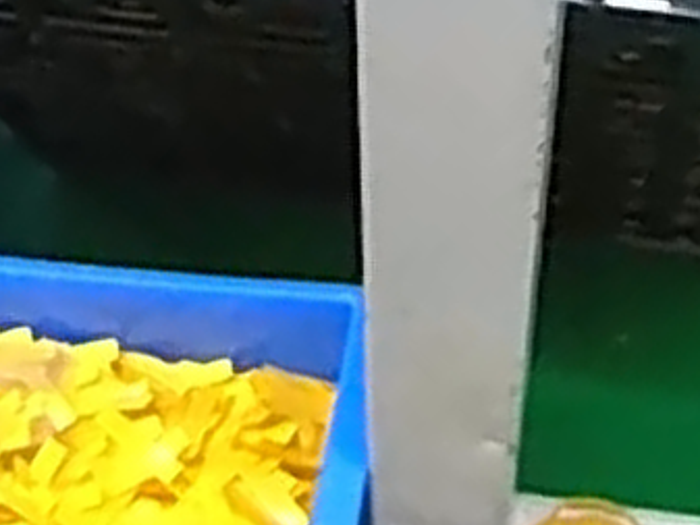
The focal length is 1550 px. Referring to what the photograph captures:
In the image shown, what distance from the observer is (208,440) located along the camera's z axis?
1.569ft

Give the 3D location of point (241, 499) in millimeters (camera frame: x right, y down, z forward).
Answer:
(-32, 71, 466)

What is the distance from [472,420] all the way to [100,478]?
0.128 metres

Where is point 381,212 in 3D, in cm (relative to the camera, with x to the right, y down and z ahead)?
(0.7, -1.1, 34.7)

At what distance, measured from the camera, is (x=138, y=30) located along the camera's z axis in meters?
0.427

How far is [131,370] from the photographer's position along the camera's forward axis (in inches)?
19.55

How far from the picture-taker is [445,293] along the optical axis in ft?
1.207

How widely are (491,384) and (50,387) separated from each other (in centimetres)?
16.5

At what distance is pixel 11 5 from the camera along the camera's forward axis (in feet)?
1.412

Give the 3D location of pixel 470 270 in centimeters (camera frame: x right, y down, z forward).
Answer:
(2.8, 0.2, 36.0)

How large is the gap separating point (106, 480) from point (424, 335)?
13.4 centimetres

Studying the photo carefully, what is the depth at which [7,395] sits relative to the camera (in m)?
0.489

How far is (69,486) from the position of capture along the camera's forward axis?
467 mm

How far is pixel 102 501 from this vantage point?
464 mm

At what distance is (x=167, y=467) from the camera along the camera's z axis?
47.2cm
